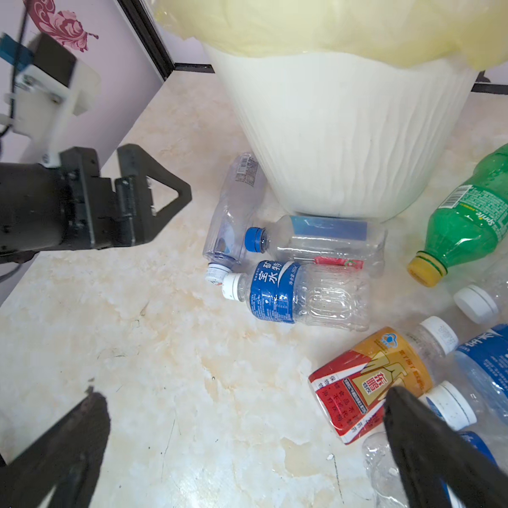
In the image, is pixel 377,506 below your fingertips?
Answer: Yes.
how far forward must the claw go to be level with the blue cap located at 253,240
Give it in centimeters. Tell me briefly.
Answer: It's 25.9cm.
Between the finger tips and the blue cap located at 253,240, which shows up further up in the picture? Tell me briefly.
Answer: The blue cap located at 253,240 is further up in the picture.
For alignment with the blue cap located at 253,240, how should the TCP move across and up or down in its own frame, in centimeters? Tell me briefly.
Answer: You'd move 1.3cm right and 7.3cm down.
